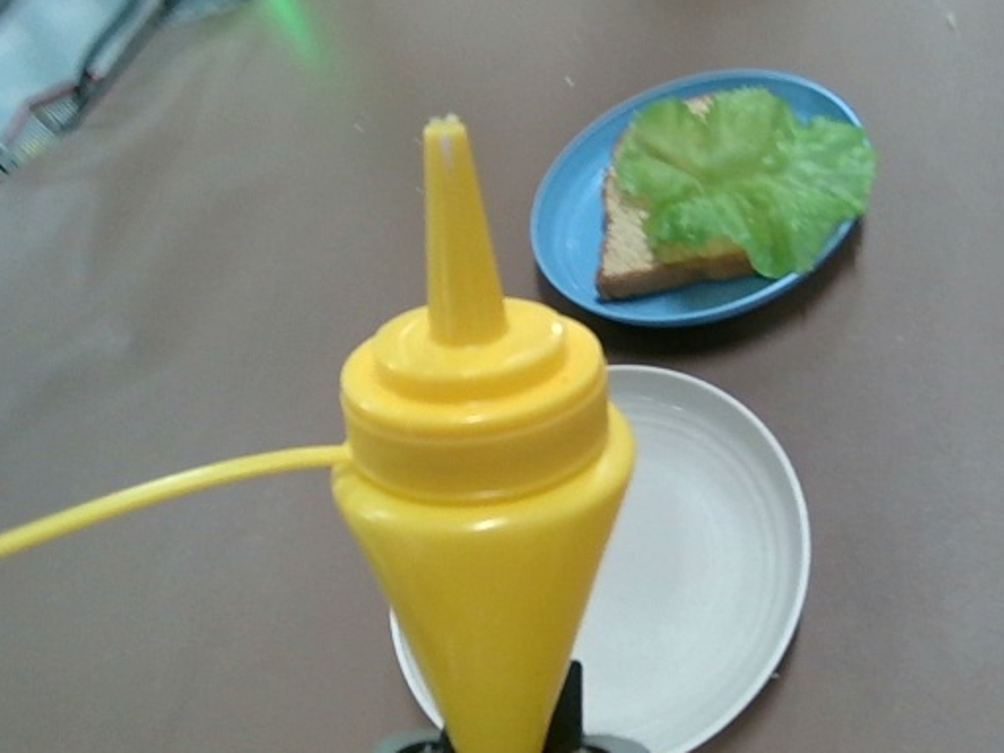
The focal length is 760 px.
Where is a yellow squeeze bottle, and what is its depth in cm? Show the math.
Position in the image: (479, 491)
Opposite edges: (334, 477), (607, 540)
Size in pixels = sqrt((607 - 334)**2 + (540 - 477)**2) = 280 px
True size ~ 3.9 cm
Distance = focal length * true size / size in pixels = 760 * 3.9 / 280 = 10.6 cm
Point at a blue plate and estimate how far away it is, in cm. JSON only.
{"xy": [565, 222], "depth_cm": 47.3}
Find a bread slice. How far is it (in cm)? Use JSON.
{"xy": [632, 269], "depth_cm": 42.6}
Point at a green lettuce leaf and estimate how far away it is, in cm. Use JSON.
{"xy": [744, 173], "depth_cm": 41.3}
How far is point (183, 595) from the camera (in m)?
0.445
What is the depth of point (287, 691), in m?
0.389
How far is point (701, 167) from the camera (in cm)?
42.6
